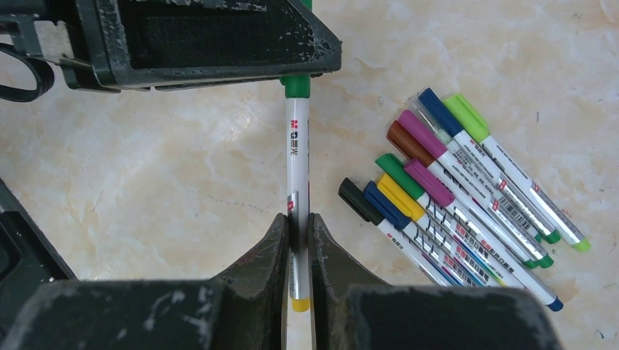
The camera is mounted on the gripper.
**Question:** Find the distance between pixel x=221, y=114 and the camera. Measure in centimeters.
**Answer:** ~27.0 cm

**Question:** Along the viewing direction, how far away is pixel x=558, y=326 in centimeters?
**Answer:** ~21.7 cm

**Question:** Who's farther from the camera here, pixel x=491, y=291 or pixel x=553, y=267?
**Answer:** Pixel x=553, y=267

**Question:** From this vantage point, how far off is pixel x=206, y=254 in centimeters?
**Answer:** ~26.0 cm

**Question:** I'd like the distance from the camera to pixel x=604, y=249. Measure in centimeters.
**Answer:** ~21.7 cm

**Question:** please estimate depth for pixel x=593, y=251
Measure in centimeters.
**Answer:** ~21.8 cm

